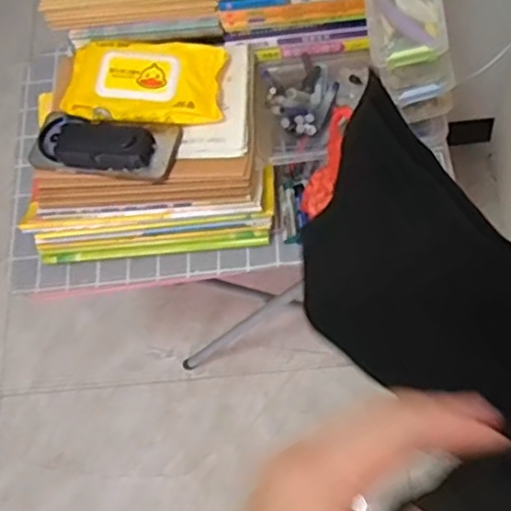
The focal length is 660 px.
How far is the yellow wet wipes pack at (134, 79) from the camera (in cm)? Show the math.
Opposite edges: (59, 102), (223, 113)
Physical size ≈ 20.0 cm
Size in the image = √((223 − 59)² + (113 − 102)²) = 164 px
Depth = focal length × physical size ÷ size in the image = 660 × 20.0 ÷ 164 = 80.5 cm
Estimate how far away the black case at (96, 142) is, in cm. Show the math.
Opposite edges: (38, 136), (153, 154)
Physical size ≈ 13.8 cm
Size in the image = √((153 − 38)² + (154 − 136)²) = 116 px
Depth = focal length × physical size ÷ size in the image = 660 × 13.8 ÷ 116 = 78.5 cm
